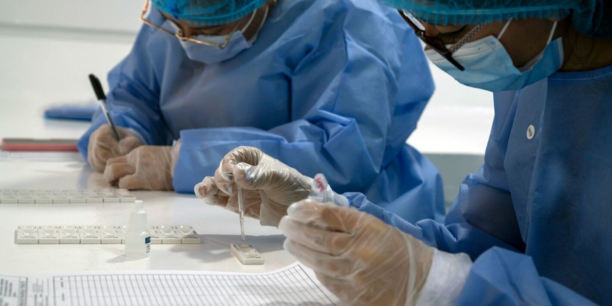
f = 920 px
Q1. Can you measure the eyeglasses at pixel (436,40) to the latex glove at pixel (257,185)?
1: 24 cm 2: 11 cm 3: 52 cm 4: 110 cm
A1. 1

Q2. Depth to the latex glove at pixel (257,185), please.
1: 99 cm 2: 183 cm
A2. 1

Q3. How much distance separates the camera from the black pen at pixel (103,103)?
1: 72 cm 2: 35 cm 3: 302 cm 4: 148 cm
A3. 4

Q4. What's the camera's distance to the blue face mask at pixel (499,64)?
1: 65 cm 2: 91 cm
A4. 2

